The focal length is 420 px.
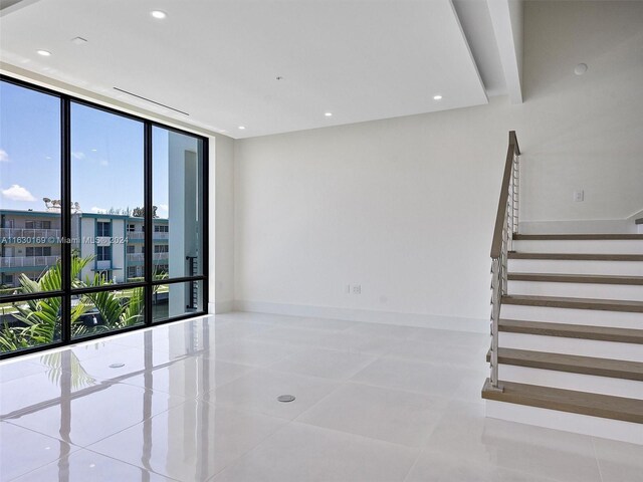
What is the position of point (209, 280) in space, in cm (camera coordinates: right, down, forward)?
(-173, 61, 645)

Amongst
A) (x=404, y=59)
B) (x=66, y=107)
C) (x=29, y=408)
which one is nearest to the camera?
(x=29, y=408)

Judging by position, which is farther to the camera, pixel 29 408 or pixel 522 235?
pixel 522 235

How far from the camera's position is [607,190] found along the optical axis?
4.53 meters

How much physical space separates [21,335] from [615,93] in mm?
6672

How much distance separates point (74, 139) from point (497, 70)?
4655 millimetres

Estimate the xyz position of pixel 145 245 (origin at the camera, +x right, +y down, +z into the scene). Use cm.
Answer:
(-229, 6, 543)

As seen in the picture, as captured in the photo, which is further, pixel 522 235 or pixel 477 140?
pixel 477 140

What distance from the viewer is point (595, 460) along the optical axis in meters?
2.18

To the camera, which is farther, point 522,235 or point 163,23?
point 522,235

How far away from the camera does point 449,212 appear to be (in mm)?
5254

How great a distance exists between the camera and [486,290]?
16.6 ft

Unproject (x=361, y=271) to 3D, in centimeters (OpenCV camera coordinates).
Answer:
(55, 43, 581)

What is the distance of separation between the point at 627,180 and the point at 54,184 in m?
6.09

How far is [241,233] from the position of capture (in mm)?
6770

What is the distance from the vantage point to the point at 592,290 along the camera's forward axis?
128 inches

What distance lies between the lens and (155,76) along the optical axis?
13.3 ft

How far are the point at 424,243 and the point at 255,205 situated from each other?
9.04 ft

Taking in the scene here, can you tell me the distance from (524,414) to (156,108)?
4.89 m

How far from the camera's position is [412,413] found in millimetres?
2803

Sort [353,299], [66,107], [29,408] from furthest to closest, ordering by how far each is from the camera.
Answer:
[353,299] > [66,107] > [29,408]

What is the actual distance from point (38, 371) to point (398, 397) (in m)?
3.11

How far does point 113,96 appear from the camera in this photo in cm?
466
